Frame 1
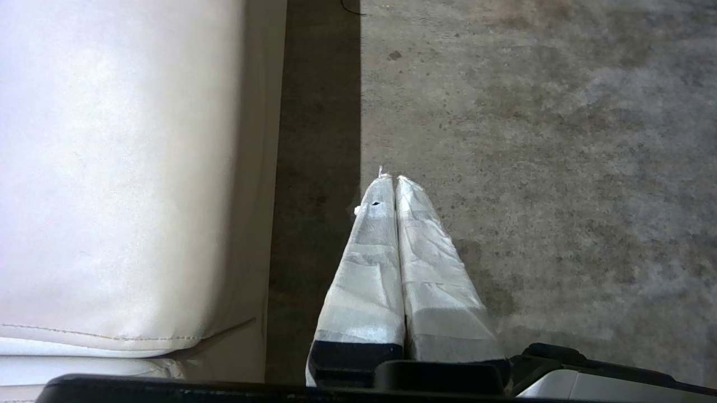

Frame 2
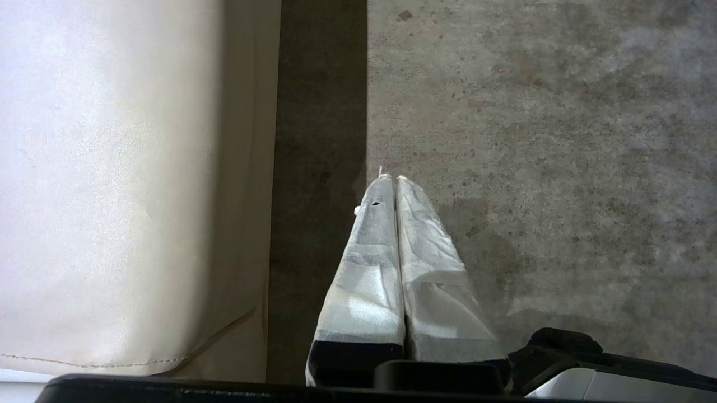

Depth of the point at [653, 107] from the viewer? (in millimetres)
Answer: 655
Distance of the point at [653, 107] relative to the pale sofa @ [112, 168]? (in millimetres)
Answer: 830
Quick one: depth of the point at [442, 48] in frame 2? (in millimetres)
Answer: 653
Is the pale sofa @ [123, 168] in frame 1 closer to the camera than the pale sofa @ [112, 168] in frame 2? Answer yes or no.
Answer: no
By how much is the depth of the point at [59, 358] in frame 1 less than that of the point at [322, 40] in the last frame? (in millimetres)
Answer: 438
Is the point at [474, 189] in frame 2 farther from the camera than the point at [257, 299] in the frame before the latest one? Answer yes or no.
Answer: yes
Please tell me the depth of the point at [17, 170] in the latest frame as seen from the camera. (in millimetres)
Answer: 178
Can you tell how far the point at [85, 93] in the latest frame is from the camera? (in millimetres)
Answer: 185
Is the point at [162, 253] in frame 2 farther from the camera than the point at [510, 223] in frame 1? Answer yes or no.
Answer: no
